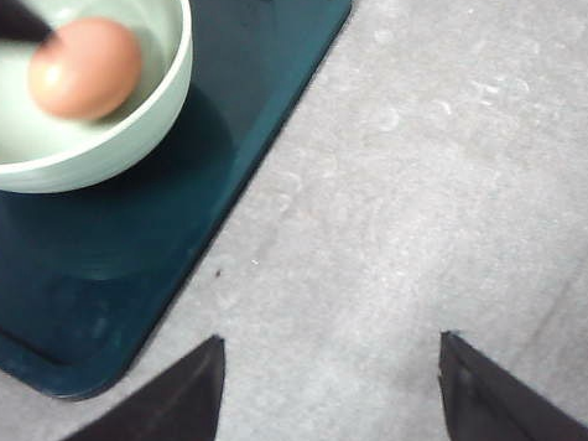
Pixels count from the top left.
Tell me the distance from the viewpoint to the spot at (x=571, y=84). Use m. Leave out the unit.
0.286
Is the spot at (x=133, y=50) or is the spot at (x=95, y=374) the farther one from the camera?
spot at (x=133, y=50)
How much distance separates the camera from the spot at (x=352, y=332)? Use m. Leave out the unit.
0.241
